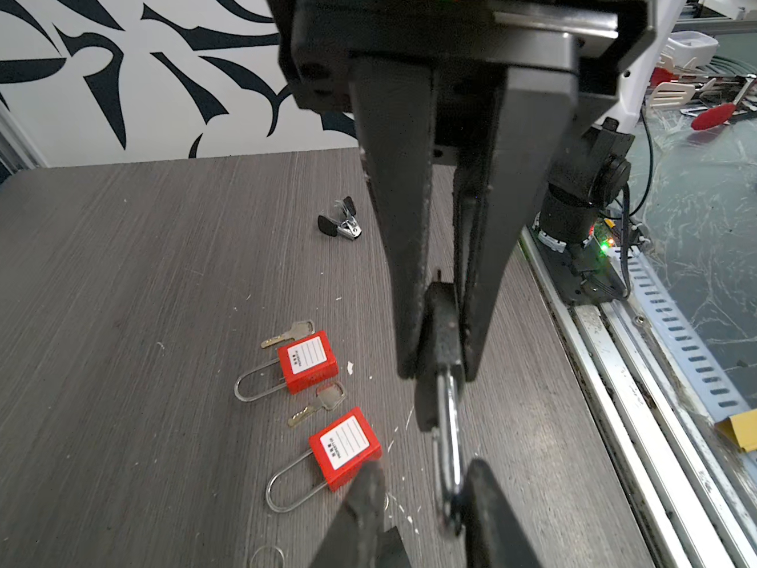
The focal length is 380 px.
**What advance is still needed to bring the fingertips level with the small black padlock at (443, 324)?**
Around 23 mm

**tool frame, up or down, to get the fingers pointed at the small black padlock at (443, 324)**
Up

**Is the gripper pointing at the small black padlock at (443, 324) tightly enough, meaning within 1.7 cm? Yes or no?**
No

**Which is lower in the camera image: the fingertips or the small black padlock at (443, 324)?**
The fingertips

